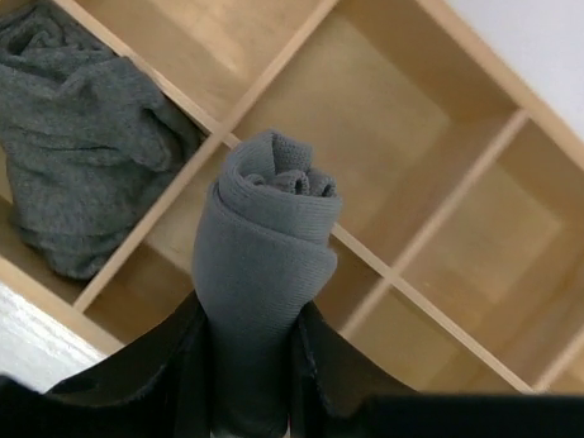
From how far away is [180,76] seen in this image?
0.205 m

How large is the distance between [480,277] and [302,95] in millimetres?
120

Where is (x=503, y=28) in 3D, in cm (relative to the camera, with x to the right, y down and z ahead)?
(9.5, -8.6, 22.8)

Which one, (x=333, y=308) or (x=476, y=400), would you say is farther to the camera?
(x=333, y=308)

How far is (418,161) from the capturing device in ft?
0.740

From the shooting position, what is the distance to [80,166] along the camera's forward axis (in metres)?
0.172

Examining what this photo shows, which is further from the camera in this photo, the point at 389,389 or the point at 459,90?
the point at 459,90

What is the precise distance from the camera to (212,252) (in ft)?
0.363

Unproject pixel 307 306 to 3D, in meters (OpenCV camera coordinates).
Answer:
(0.004, 0.021, 0.120)

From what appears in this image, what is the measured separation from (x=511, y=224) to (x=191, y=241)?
0.488 feet

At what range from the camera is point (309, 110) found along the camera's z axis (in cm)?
21.6

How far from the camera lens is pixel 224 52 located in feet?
0.679

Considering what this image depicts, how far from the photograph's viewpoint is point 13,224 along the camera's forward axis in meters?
0.180

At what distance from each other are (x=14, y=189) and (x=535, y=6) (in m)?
0.233

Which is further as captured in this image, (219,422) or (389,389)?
(219,422)

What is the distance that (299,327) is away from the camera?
0.110 m

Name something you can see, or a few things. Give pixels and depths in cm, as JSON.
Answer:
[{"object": "rolled light grey sock", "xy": [264, 233], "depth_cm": 10.7}]

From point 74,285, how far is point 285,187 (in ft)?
0.337
